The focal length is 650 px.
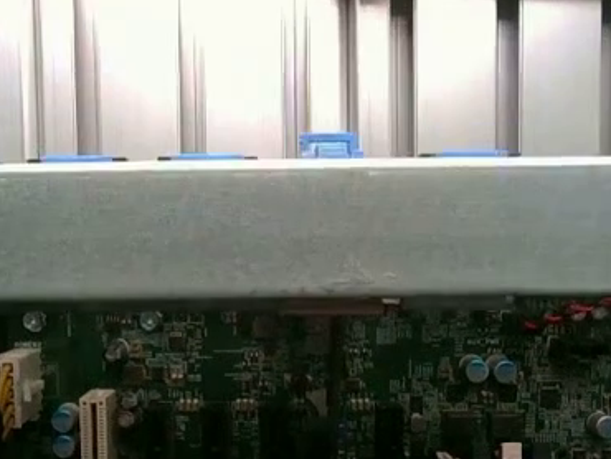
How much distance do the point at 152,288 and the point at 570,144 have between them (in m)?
0.211

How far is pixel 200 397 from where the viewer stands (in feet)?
0.742

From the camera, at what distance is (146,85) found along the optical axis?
245 mm

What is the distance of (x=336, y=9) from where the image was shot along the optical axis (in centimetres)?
25.0

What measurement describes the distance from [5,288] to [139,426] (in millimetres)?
157

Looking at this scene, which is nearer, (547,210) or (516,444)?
(547,210)

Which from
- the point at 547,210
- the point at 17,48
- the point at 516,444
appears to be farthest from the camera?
the point at 17,48

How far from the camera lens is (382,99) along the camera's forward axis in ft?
0.817

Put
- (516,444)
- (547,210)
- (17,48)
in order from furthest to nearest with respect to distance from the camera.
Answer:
(17,48), (516,444), (547,210)

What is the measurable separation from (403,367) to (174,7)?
156 mm

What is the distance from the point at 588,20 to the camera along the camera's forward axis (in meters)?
0.253

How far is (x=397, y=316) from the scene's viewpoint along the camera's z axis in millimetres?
229

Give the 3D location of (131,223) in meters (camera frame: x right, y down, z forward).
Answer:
(-0.021, -0.001, 0.079)

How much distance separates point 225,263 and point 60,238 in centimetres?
2.1

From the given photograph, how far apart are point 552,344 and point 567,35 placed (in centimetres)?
11.5

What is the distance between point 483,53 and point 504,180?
0.185m

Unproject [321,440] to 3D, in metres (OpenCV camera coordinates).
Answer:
(0.006, 0.075, 0.226)

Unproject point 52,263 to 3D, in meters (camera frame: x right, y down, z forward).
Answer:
(-0.031, 0.004, 0.079)

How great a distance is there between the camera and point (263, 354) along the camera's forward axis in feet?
0.747

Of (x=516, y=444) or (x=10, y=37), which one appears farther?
(x=10, y=37)

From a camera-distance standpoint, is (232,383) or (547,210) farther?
(232,383)

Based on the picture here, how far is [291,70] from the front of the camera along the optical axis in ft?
0.813

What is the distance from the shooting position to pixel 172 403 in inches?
8.90
